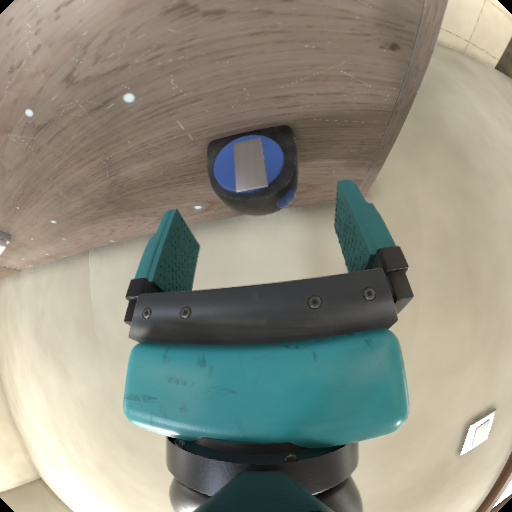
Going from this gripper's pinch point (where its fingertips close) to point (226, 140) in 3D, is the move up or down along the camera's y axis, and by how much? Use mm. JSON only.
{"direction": "up", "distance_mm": 69}

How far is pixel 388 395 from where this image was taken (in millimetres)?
39

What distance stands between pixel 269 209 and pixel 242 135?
6.6cm

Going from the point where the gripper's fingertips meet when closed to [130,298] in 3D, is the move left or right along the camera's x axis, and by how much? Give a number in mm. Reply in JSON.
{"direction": "left", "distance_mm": 61}

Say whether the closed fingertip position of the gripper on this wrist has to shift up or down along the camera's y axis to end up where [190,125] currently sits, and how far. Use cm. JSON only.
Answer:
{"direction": "up", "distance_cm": 7.7}

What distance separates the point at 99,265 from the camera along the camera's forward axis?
383 mm

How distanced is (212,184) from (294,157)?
0.063 m

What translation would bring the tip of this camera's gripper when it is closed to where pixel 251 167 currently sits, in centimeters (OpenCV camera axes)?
(-0.5, -3.7, 1.1)

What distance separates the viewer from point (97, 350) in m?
0.347

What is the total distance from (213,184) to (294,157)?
0.204ft

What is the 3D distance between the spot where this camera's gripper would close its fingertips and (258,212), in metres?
0.032

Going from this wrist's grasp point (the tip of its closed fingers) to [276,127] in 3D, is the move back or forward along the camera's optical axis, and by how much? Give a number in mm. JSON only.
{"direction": "forward", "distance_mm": 18}

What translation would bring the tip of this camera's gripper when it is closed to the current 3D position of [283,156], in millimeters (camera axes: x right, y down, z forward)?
(17, -46, 9)

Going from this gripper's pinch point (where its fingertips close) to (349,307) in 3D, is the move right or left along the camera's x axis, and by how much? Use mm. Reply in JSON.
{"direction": "right", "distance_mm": 26}

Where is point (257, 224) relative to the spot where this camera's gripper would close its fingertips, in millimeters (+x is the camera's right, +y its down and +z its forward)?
(0, -23, 193)

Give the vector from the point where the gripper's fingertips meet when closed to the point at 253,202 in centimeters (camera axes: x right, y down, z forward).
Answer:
(-0.4, -1.2, 1.3)

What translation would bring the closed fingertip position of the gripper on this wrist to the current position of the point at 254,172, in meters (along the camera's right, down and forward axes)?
(-0.003, -0.033, 0.009)

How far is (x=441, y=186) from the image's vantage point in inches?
10.45

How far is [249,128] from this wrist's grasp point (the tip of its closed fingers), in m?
0.082

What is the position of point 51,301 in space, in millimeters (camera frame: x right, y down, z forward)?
(-619, 138, 418)
